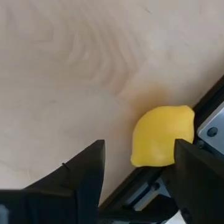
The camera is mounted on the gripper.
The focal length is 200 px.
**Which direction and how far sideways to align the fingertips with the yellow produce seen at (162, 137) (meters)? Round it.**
0.02 right

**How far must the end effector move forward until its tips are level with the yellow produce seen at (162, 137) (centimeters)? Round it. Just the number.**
4

